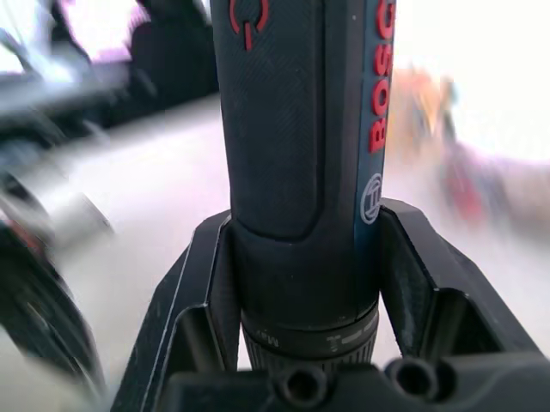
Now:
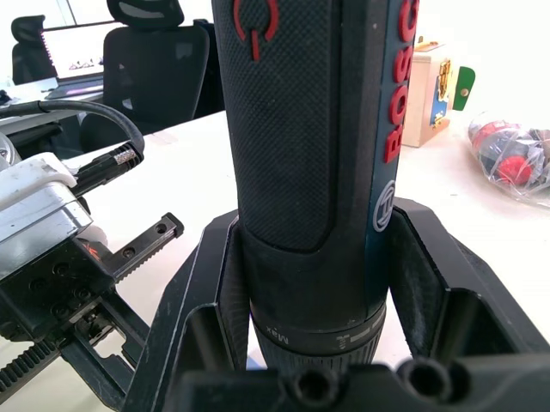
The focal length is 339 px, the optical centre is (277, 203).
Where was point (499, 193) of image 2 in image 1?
hidden
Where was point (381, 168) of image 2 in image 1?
on the gripper
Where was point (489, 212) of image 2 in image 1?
hidden
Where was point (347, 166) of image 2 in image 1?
on the gripper
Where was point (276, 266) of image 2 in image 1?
on the gripper
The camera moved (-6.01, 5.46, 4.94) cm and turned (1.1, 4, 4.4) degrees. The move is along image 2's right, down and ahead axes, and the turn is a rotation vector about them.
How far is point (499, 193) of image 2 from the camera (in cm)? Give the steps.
Match in image 1: hidden, so can't triangulate
Estimated depth ~ 36.2 cm
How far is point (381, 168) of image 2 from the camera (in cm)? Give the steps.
Match in image 1: it moves with the camera, so can't triangulate
Estimated depth ~ 6.6 cm
